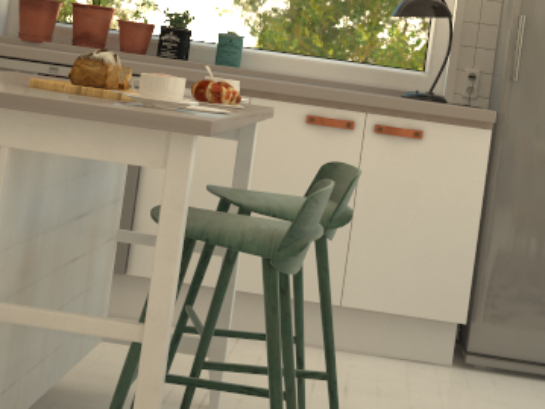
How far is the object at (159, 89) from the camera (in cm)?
278.3
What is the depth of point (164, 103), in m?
2.774
